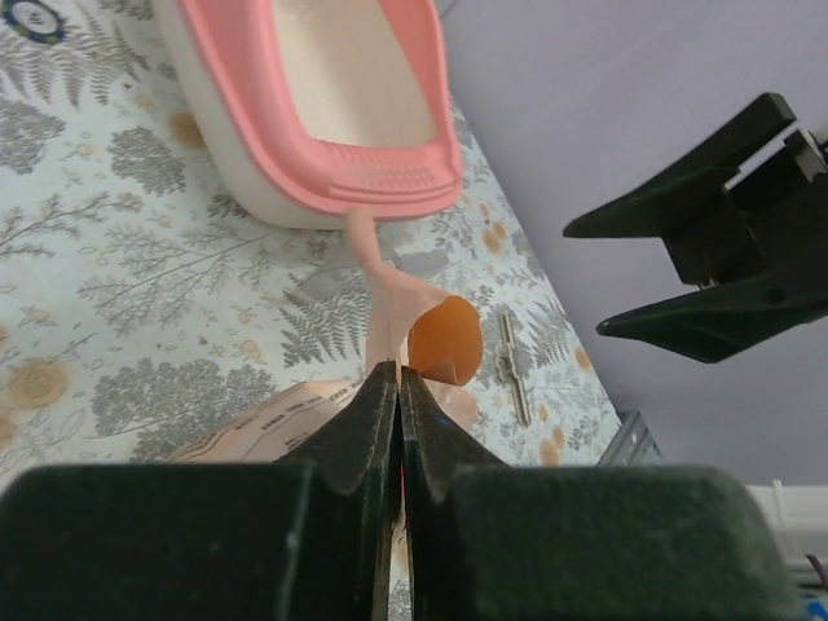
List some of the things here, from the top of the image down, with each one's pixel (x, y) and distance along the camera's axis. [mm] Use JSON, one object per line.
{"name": "pink and white litter box", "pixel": [307, 111], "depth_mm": 552}
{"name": "thin metal tool", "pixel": [507, 370], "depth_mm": 637}

